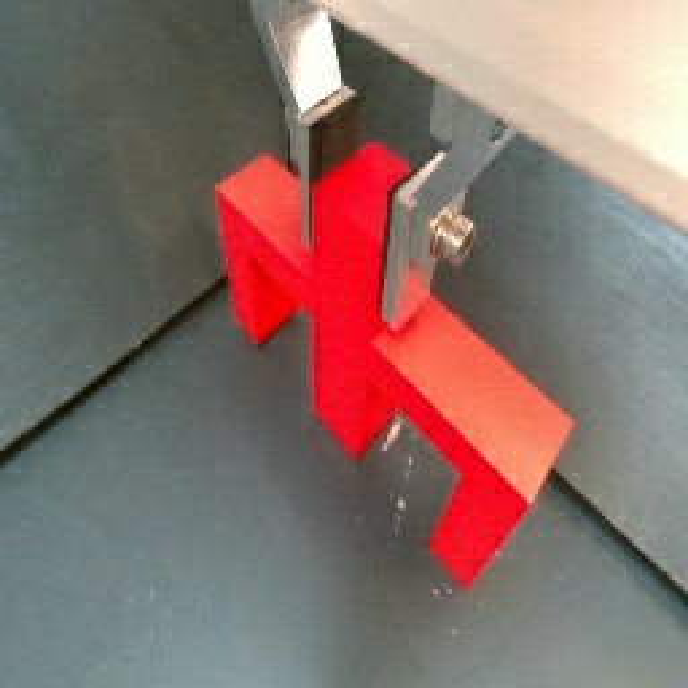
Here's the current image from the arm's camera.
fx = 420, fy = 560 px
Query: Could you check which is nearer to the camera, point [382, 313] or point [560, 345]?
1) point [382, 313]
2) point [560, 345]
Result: 1
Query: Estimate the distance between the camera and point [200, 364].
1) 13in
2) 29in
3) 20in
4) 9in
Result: 4
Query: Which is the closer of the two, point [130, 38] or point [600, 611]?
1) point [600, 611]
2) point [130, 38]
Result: 1
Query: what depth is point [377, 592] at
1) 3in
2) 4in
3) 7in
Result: 3
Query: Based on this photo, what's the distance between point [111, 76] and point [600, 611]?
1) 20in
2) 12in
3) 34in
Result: 2
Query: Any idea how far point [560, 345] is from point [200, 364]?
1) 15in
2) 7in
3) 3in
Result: 2
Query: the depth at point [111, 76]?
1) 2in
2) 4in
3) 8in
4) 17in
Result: 3
